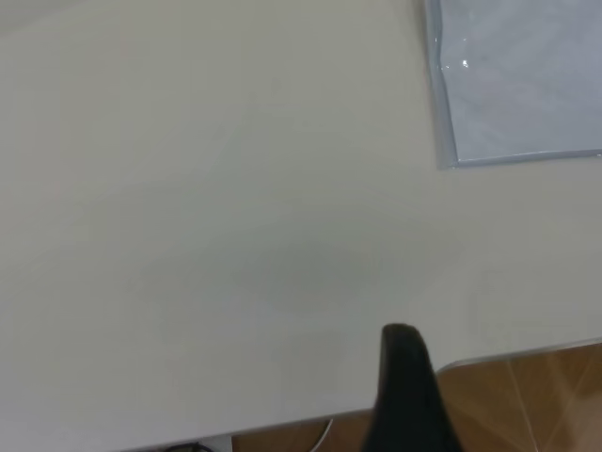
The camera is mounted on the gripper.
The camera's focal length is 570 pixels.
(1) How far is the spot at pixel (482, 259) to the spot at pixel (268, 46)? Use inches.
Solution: 12.3 inches
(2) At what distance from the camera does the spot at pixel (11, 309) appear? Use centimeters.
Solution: 49.5 centimeters
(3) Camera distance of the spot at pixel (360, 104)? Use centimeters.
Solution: 57.1 centimeters
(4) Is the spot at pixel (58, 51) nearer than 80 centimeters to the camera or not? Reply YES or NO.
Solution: YES
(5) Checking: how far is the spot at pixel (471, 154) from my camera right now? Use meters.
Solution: 0.536 meters
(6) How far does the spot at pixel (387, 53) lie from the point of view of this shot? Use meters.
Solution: 0.597 meters
